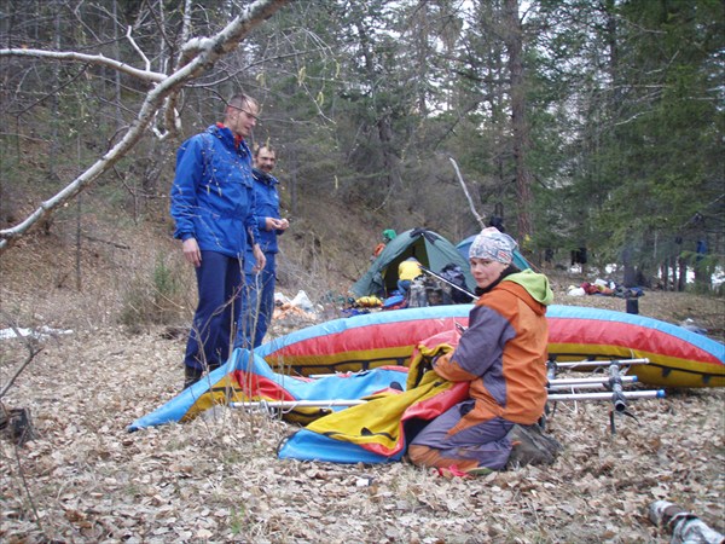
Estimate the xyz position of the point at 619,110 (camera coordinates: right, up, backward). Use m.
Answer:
(3.42, 2.15, -9.12)

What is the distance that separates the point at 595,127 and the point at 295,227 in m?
11.4

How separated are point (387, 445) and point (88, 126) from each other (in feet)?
11.4

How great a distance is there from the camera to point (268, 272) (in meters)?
5.40

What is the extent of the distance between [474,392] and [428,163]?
18.1m

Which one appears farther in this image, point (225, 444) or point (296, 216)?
point (296, 216)

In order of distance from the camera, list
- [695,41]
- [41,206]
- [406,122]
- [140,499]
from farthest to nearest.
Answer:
[406,122] > [695,41] > [140,499] > [41,206]

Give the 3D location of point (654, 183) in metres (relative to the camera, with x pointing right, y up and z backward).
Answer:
(3.81, 1.16, -8.95)

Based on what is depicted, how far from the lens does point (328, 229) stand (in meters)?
21.7

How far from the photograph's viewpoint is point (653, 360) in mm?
5164

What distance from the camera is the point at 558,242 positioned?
17453 millimetres

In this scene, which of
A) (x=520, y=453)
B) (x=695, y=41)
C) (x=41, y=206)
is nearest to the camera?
(x=41, y=206)

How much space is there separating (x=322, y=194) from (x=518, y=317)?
64.6ft

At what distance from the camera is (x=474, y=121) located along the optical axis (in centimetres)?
1698

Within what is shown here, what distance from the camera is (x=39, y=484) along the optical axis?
9.81 ft

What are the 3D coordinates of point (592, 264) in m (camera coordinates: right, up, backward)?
(7.48, 0.26, -22.25)

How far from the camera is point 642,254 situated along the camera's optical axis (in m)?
14.9

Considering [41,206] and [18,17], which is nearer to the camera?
[41,206]

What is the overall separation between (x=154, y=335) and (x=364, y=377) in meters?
3.62

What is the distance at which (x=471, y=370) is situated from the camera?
350 cm

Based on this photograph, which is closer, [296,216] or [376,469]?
[376,469]

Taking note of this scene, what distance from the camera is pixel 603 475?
3.44m

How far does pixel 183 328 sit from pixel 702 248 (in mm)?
12183
